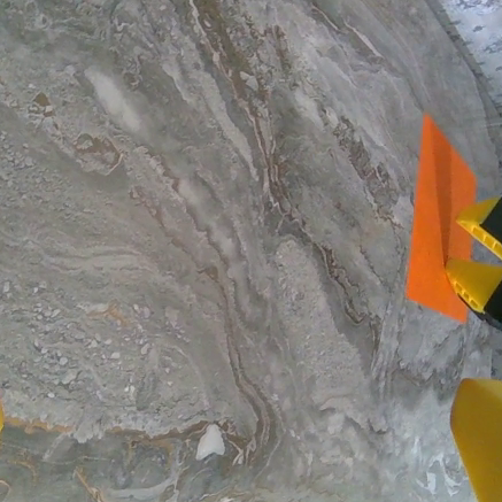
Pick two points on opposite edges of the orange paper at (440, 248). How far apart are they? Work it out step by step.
Actual size ~ 19.5 cm
Edges: (436, 311), (448, 141)
Size in pixels = sqrt((448 - 436)**2 + (311 - 141)**2) = 170 px
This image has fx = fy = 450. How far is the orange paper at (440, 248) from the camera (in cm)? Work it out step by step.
Distance = focal length * actual size / size in pixels = 450 * 19.5 / 170 = 51.6 cm
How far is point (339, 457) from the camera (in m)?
0.336
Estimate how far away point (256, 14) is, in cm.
26.8
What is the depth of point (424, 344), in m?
0.459
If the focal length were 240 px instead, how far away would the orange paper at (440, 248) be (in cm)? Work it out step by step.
Distance = focal length * actual size / size in pixels = 240 * 19.5 / 170 = 27.5 cm
